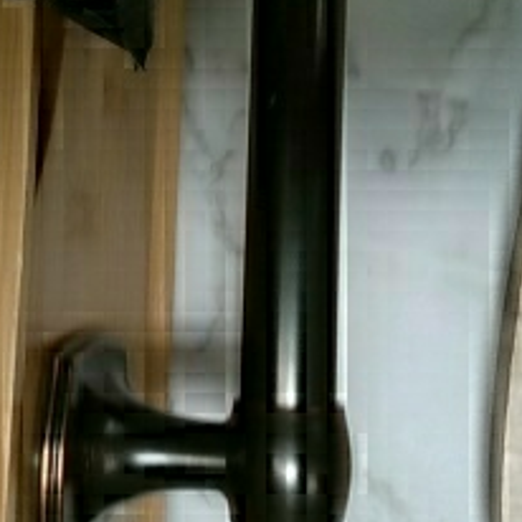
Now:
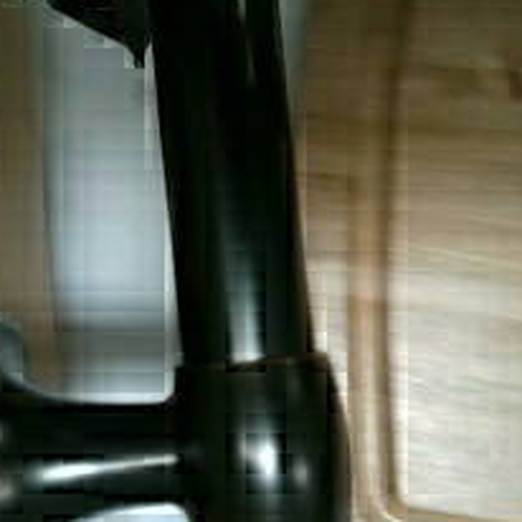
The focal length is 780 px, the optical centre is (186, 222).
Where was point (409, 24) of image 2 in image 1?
out of view
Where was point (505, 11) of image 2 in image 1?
out of view
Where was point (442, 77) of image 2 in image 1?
out of view
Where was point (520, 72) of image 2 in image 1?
out of view
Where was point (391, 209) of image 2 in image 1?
out of view
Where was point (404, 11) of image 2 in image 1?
out of view
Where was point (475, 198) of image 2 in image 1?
out of view
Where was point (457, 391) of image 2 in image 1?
out of view
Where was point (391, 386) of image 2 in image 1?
out of view
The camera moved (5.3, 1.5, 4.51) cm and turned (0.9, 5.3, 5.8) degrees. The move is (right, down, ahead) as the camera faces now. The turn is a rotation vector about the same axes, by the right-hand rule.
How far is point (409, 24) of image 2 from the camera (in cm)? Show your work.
Match in image 1: out of view, so can't triangulate
Depth by eye ≈ 19.4 cm
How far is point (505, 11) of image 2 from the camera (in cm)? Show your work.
Match in image 1: out of view, so can't triangulate
Depth by eye ≈ 19.1 cm
